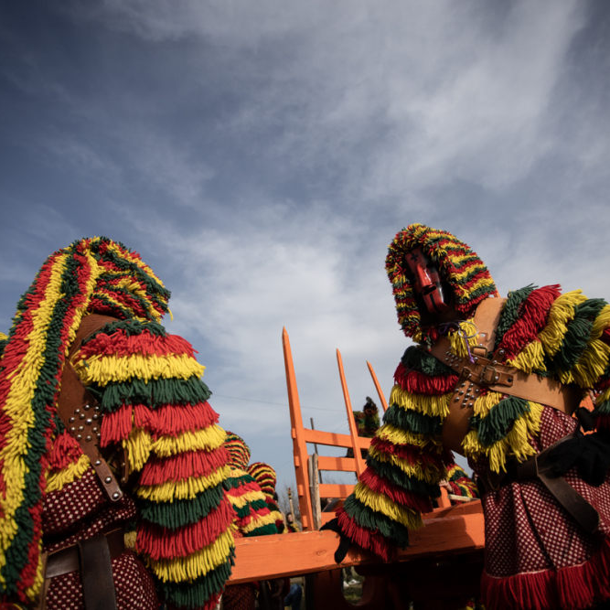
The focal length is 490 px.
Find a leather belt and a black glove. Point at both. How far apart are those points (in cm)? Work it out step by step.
Leather belt: pixel (492, 377), depth ≈ 139.4 cm
Black glove: pixel (589, 455), depth ≈ 121.9 cm
Gap across the image ≈ 24.8 cm
Depth gap = 139.4 - 121.9 = 17.5 cm
Total distance = √(gap across the image² + depth gap²) = √(24.8² + 17.5²) = 30.4 cm
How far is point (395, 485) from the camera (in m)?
1.513
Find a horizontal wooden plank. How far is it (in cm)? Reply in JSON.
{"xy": [326, 542], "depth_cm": 149.3}
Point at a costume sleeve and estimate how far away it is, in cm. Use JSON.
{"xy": [402, 459], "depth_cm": 151.0}
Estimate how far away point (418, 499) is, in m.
1.506
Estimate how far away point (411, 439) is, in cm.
152.0
